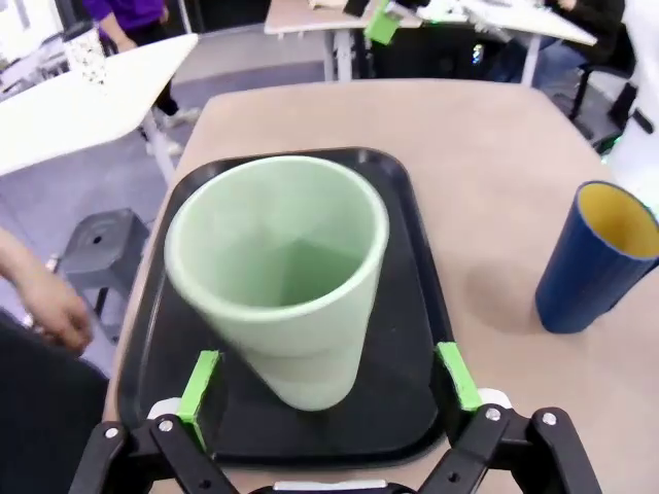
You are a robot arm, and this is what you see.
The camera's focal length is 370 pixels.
Checking: how far is the tall pale-green handleless plastic tumbler near 279,272 from my camera right now? Roughly is fine. -> Estimated at 205 millimeters.
depth of the spot at pixel 342,14
Roughly is fine. -> Roughly 1295 millimeters from the viewpoint.
Measure the spot at pixel 78,68 to the tall pale-green handleless plastic tumbler near 279,272, straight line. Roughly is fine. -> Around 755 millimeters, point to point.
Tell me the distance between the spot at pixel 314,358 and the black rectangular plastic tray near 407,258. Roughly is fine. -> Close to 203 millimeters.
From where the camera stands, is the black rectangular plastic tray near 407,258 or the spot at pixel 327,432 closer? -> The spot at pixel 327,432, it seems.
how far away is the spot at pixel 254,214 from the spot at pixel 147,257
Roughly is fine. -> Best guess: 222 millimeters.
From the camera's point of view, how much farther is the spot at pixel 147,257 than the spot at pixel 377,445? Roughly is fine. -> Depth difference is 116 millimeters.
